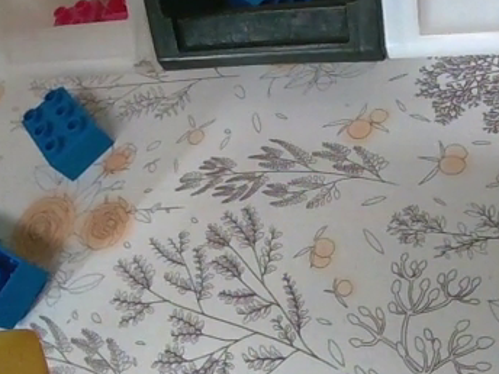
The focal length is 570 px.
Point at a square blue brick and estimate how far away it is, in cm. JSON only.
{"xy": [60, 126], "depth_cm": 31.5}
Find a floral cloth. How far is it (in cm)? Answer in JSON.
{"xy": [328, 271], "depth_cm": 24.0}
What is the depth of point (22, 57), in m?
0.330
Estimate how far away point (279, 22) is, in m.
0.269
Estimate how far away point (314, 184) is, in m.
0.264
